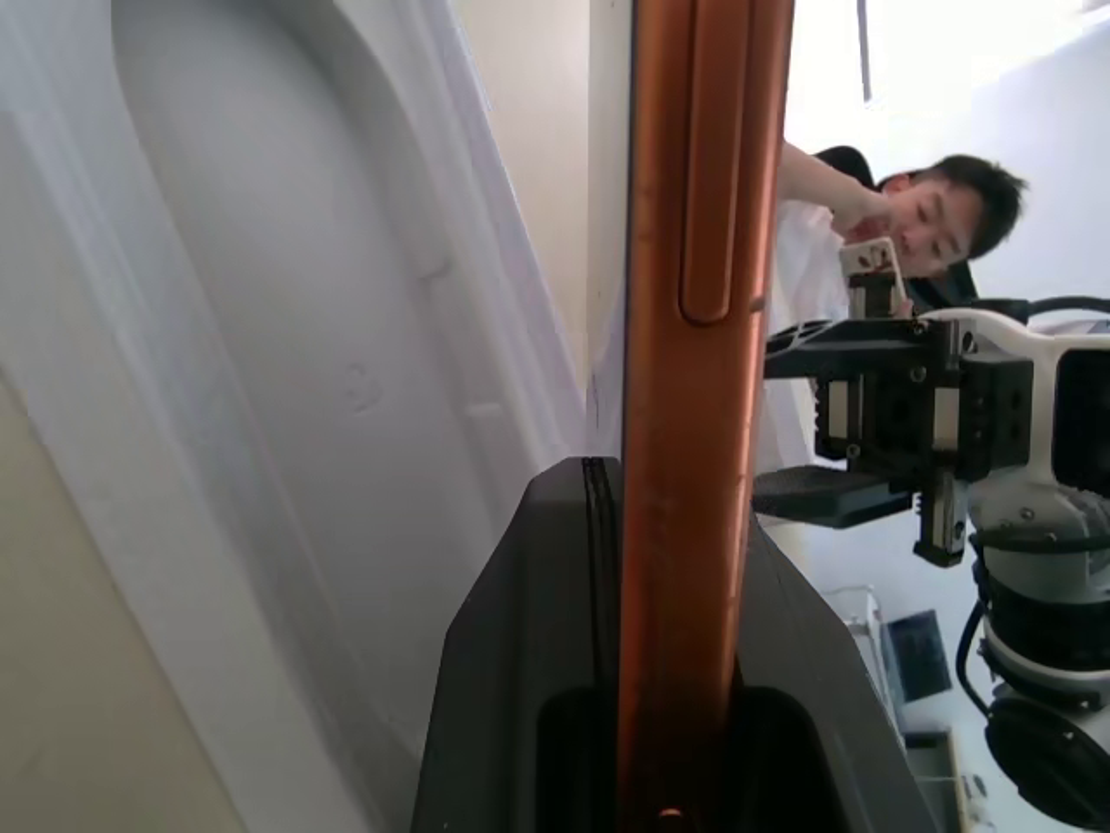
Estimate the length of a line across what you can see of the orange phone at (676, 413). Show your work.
True size ≈ 1.1 cm
Opposite edges: (623, 411), (754, 418)
Size in the image = √((754 − 623)² + (418 − 411)²) = 131 px
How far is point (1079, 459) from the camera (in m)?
0.190
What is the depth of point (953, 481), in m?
0.205
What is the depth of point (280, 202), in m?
0.126
